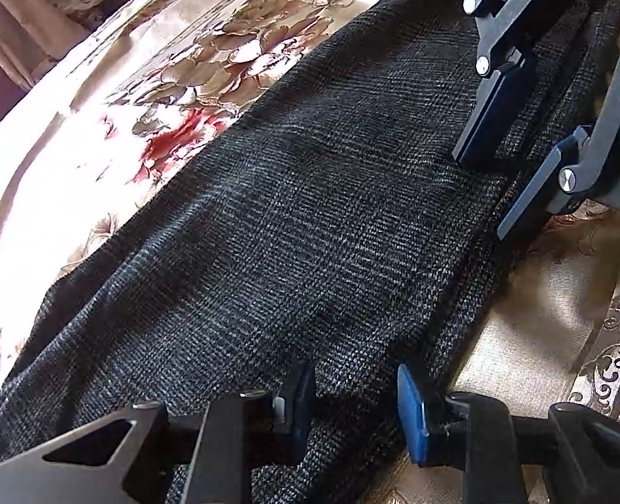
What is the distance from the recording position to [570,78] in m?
0.22

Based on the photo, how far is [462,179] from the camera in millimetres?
197

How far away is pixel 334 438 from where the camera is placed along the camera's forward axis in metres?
0.15

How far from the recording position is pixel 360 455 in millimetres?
142

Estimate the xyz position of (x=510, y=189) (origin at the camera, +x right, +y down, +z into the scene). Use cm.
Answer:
(8.2, -2.6, 18.7)

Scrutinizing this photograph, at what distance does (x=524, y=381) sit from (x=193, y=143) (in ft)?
0.89

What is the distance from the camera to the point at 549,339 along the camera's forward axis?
15.1 centimetres

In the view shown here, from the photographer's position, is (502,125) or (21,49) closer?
(502,125)

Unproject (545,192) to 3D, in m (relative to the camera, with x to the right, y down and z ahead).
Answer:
(0.079, -0.020, 0.150)

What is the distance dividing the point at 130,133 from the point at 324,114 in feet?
0.76

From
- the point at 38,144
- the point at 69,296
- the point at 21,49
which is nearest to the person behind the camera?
the point at 69,296

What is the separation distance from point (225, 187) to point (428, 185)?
103mm

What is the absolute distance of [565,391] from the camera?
13.6cm

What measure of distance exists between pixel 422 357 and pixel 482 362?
2.2cm

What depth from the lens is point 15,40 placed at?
5.357 ft

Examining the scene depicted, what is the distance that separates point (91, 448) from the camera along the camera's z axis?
0.08m

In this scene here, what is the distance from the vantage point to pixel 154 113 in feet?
1.35

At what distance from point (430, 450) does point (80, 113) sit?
594 millimetres

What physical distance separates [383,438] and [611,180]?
107 mm

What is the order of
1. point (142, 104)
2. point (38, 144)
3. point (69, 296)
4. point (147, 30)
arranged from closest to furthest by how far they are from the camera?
point (69, 296) < point (142, 104) < point (38, 144) < point (147, 30)

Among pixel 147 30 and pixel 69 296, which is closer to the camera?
pixel 69 296

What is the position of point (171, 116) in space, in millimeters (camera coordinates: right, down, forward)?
(-118, -113, 388)

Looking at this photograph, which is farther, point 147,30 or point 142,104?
point 147,30
